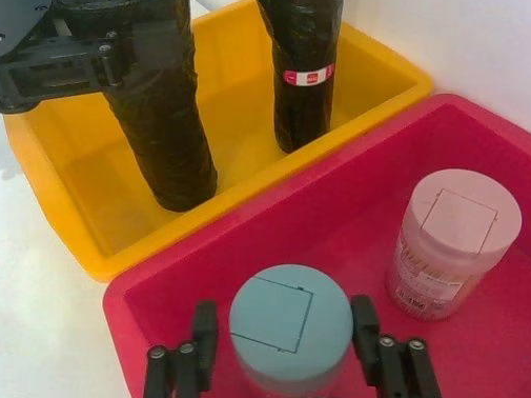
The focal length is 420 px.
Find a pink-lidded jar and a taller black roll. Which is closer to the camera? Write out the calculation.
Pink-lidded jar: pixel (450, 242), depth ≈ 18.1 cm
Taller black roll: pixel (303, 54), depth ≈ 24.9 cm
Depths: 18.1 < 24.9
Closer: pink-lidded jar
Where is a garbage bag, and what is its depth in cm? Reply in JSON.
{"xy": [156, 106], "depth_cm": 21.5}
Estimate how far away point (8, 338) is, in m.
0.26
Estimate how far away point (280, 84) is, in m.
0.28
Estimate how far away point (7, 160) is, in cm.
34.2
